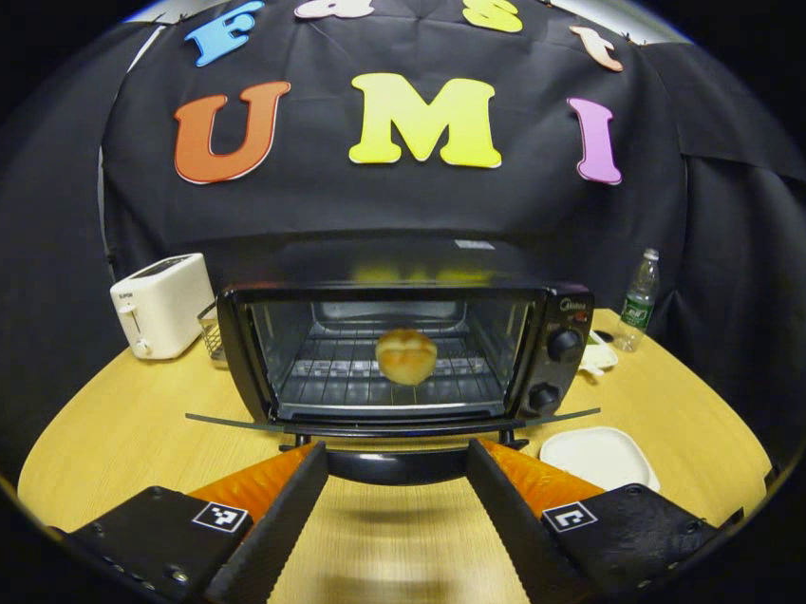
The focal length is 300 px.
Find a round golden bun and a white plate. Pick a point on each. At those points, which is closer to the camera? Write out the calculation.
Round golden bun: at (405, 355), depth ≈ 30.2 cm
White plate: at (598, 454), depth ≈ 24.9 cm
Compare the depths: 24.9 < 30.2
Answer: white plate
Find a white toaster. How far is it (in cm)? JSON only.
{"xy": [160, 292], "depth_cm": 35.5}
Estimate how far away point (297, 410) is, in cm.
28.6
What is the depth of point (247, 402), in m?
0.264
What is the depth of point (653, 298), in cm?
38.4
